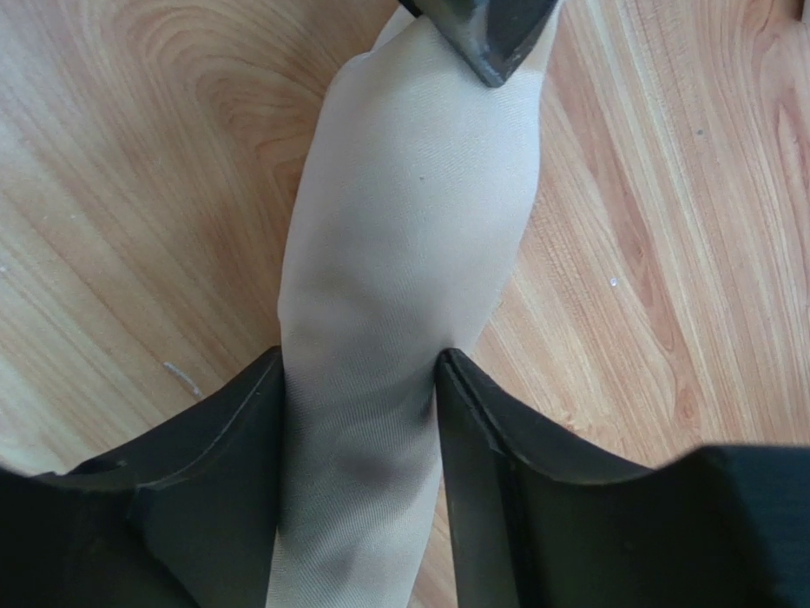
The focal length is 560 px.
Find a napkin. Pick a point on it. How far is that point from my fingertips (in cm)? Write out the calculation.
Where the fingertips would meet: pixel (360, 361), depth ≈ 14.9 cm
Napkin: pixel (401, 221), depth ≈ 12.0 cm
Ahead = object depth − fingertip depth = 12.0 − 14.9 = -2.9 cm
Right of the fingertips ≈ 0.9 cm
Down from the fingertips ≈ -3.3 cm
Total distance = √(ahead² + right² + down²) = √((-2.9)² + 0.9² + (-3.3)²) = 4.5 cm
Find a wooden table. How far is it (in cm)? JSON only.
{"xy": [10, 181], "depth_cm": 11.7}
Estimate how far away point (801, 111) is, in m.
0.232
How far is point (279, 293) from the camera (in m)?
0.150
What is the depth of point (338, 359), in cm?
12.7
